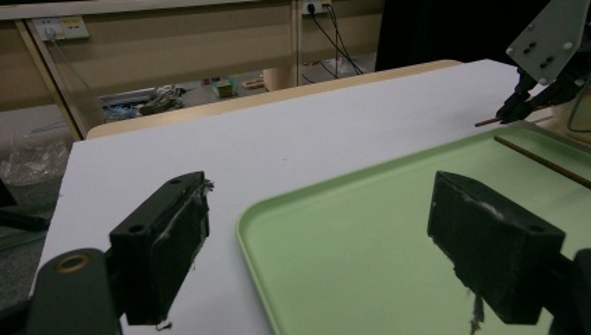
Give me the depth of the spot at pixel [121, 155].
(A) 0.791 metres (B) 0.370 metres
(B) 0.370 metres
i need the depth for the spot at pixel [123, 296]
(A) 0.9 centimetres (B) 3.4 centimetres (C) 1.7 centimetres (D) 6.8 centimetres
(D) 6.8 centimetres
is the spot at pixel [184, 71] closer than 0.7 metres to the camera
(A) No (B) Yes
(A) No
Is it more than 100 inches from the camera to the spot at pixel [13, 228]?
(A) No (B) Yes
(A) No
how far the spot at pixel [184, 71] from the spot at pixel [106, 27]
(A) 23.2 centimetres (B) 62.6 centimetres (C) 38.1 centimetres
(C) 38.1 centimetres
